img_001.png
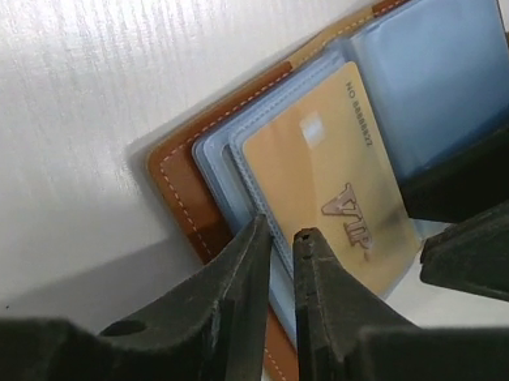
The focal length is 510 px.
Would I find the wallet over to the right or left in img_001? Right
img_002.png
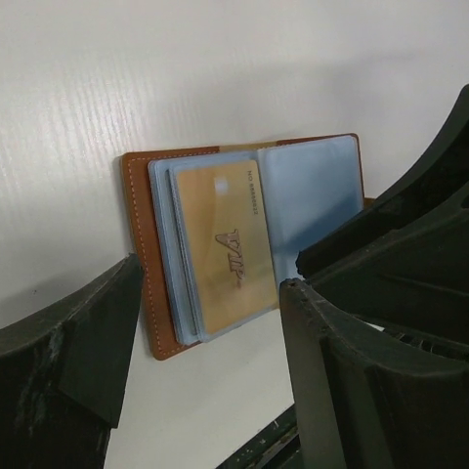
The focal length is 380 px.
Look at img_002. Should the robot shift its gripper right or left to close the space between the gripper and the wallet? Right
